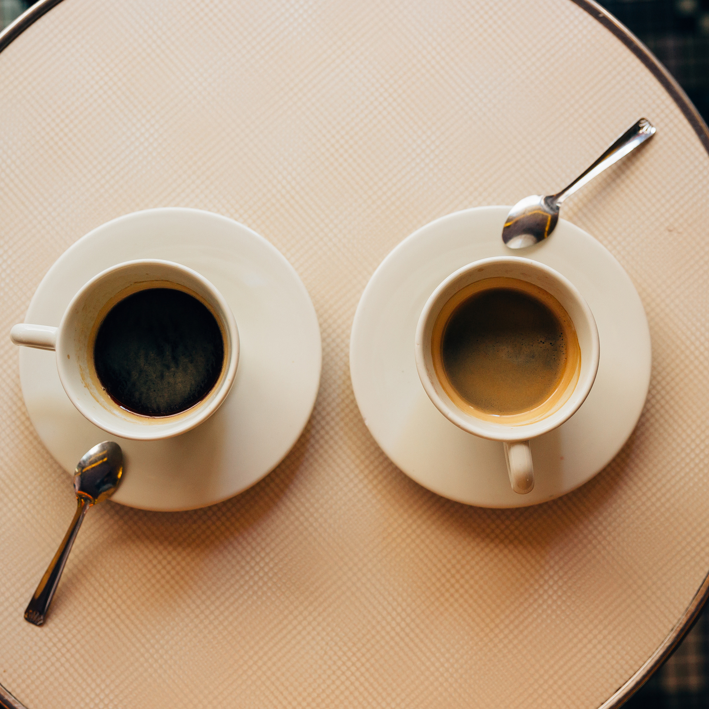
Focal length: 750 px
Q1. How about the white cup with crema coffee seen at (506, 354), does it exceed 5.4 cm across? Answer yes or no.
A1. yes

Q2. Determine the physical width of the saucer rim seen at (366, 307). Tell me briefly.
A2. 15.3 cm wide.

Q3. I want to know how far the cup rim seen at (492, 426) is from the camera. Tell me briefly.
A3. Maybe 34.4 cm.

